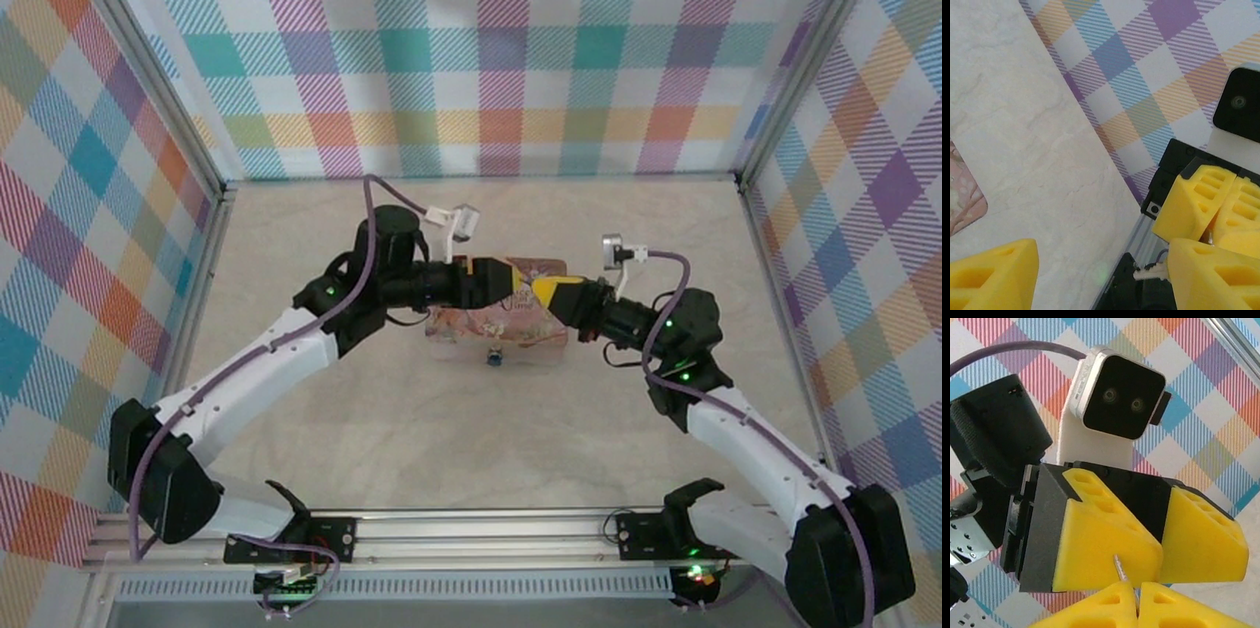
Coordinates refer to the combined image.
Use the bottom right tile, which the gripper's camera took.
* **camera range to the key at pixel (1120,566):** 11 centimetres
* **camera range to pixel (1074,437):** 19 centimetres
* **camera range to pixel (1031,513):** 17 centimetres
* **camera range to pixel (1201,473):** 80 centimetres
